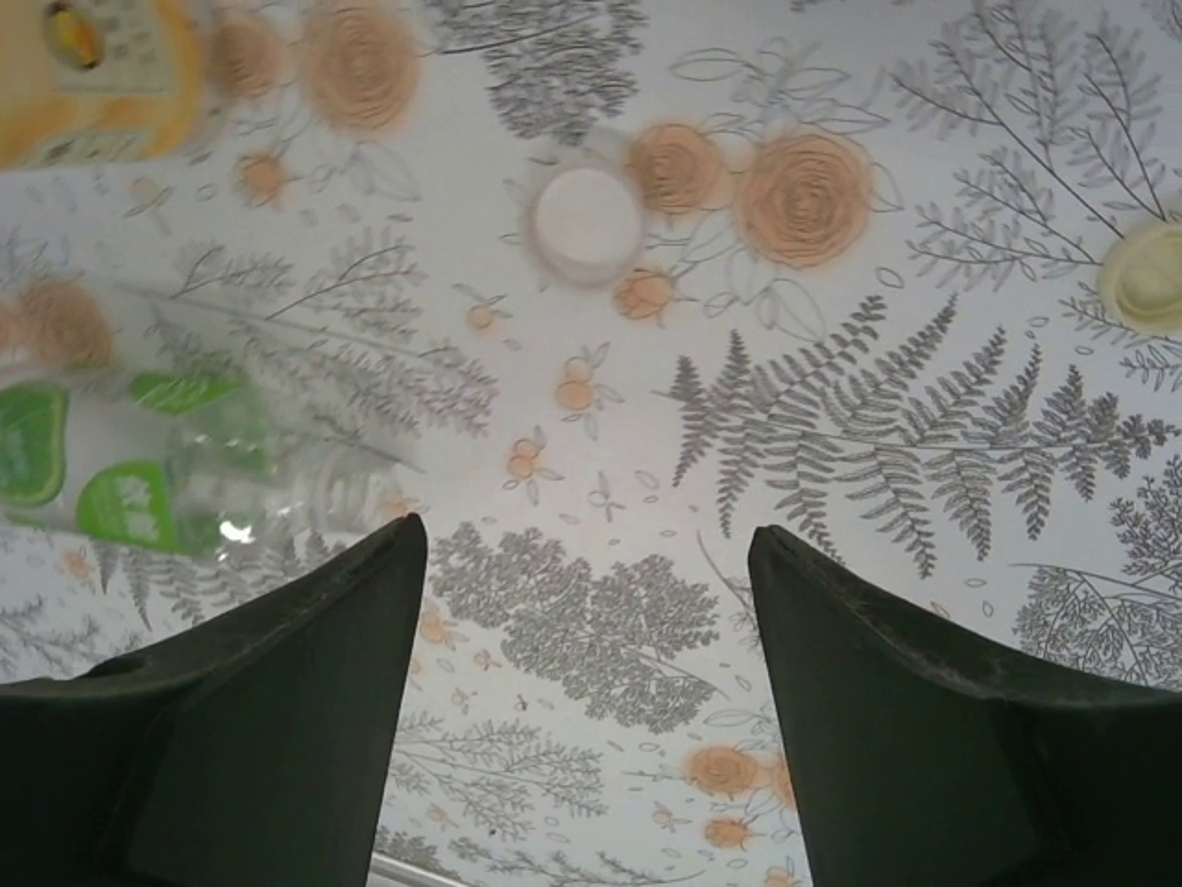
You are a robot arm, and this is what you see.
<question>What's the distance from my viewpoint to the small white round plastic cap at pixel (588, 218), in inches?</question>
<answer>approx. 9.3 inches</answer>
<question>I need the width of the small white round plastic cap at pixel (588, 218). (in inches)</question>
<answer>approx. 1.5 inches</answer>
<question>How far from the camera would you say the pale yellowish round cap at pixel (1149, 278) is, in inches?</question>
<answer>approx. 8.3 inches</answer>
